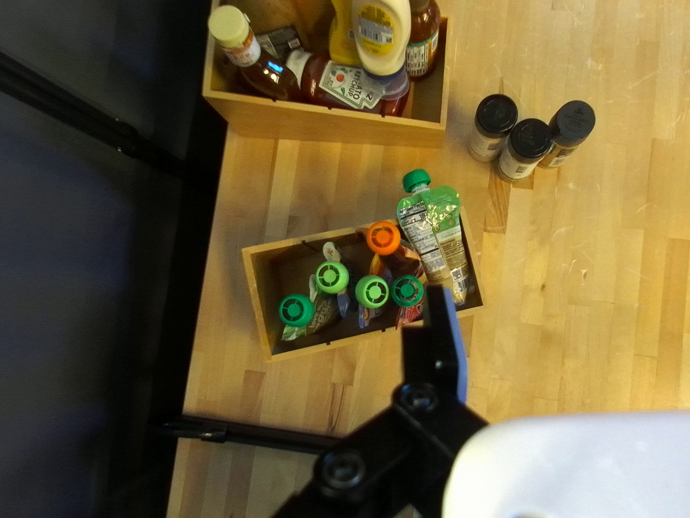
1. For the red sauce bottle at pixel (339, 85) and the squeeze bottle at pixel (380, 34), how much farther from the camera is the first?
approximately 0.092 meters
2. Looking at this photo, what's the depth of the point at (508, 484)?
approximately 0.069 meters
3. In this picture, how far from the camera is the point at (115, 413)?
approximately 0.811 meters
